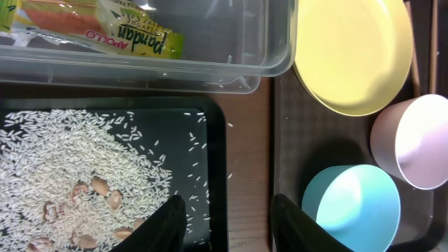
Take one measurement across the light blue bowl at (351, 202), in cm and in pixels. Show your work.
Real size ~ 11.2 cm
Edge pixels: (318, 173), (396, 232)
Size in pixels = sqrt((396 - 318)**2 + (232 - 173)**2) = 98 px
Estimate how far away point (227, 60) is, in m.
0.25
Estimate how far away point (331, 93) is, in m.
0.29
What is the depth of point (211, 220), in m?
0.25
